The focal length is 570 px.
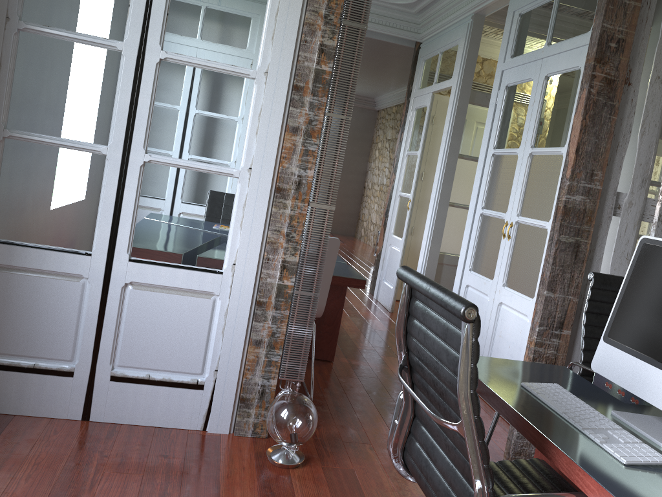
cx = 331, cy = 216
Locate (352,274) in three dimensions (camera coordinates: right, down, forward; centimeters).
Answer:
(13, 35, 350)

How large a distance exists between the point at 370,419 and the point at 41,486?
1.60 meters

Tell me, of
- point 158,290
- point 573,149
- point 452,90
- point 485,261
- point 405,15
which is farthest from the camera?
point 405,15

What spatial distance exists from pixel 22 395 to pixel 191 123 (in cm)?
135

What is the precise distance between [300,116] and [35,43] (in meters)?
1.10

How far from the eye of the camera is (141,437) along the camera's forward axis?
7.93ft

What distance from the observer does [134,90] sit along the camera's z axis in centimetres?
237

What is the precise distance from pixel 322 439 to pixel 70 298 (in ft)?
4.27

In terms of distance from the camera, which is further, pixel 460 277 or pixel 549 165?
pixel 460 277

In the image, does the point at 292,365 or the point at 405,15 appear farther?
the point at 405,15

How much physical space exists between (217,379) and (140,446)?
16.0 inches

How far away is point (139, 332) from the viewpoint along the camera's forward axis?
2.49 meters

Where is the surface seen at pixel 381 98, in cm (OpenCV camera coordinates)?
(104, -241, 1174)

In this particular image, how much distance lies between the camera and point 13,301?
238cm

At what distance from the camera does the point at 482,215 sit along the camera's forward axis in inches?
161

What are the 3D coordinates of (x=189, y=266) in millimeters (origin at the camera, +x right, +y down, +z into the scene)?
(-617, 217, 2500)

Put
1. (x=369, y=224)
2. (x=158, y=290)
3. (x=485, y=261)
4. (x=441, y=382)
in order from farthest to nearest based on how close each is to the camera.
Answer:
1. (x=369, y=224)
2. (x=485, y=261)
3. (x=158, y=290)
4. (x=441, y=382)

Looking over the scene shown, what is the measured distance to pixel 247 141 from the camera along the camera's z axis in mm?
2480

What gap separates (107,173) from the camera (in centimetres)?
238

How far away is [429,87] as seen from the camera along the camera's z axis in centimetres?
559

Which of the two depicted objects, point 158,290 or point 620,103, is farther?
point 620,103

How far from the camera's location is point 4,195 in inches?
91.9

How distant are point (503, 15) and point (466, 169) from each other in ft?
4.45
